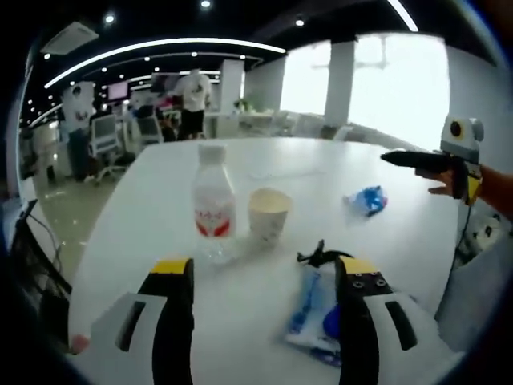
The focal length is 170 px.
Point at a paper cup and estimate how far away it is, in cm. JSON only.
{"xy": [269, 204], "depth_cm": 27.0}
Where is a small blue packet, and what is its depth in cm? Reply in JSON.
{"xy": [369, 200], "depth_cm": 41.9}
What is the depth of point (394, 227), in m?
0.34
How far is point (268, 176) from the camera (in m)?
0.54
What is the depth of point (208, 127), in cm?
302.3
